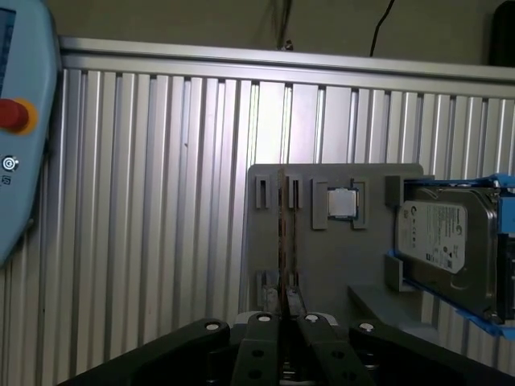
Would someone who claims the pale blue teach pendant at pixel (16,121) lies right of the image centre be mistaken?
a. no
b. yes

b. yes

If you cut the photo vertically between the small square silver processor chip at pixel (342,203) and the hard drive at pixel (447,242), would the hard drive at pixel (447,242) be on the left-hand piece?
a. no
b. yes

a. no

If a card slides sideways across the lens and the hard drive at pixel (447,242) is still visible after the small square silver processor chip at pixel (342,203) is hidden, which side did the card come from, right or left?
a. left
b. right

a. left

